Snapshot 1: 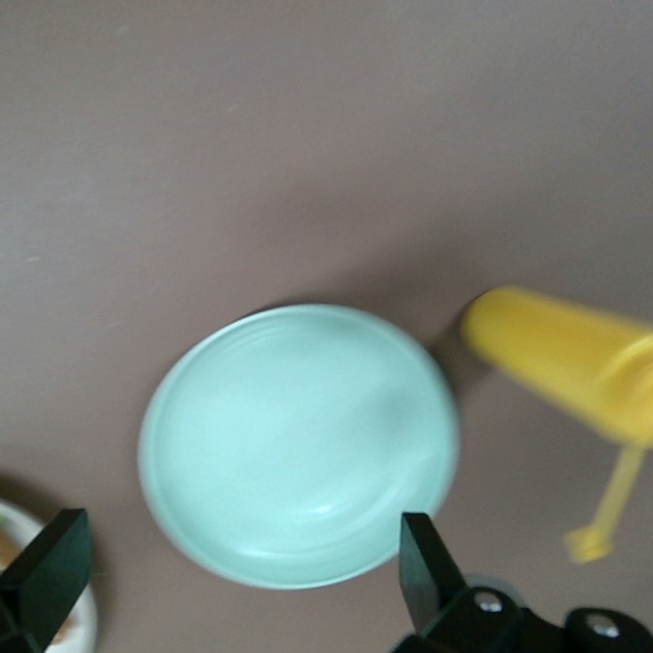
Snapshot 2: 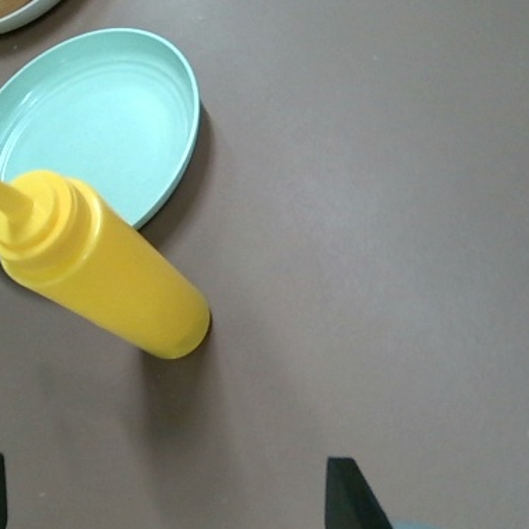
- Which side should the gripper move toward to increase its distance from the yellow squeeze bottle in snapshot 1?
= left
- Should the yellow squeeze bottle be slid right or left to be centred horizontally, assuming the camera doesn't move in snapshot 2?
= right
